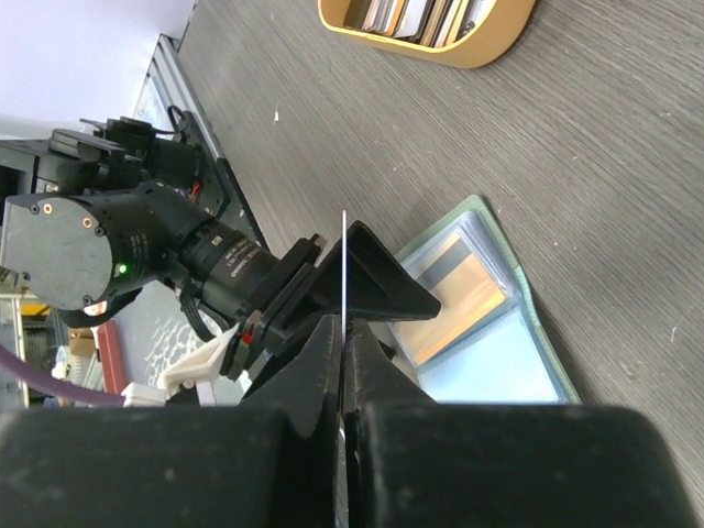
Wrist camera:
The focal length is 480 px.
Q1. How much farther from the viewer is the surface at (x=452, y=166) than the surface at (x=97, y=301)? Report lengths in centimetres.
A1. 11.4

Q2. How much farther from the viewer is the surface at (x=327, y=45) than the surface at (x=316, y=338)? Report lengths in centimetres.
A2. 34.0

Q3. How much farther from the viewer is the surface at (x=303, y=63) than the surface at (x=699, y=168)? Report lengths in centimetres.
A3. 25.6

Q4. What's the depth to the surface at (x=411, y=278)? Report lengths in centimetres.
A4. 31.0

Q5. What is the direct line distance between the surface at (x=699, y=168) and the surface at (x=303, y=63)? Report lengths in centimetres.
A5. 37.3

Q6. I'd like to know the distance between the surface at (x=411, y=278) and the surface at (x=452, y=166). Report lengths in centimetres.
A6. 9.3

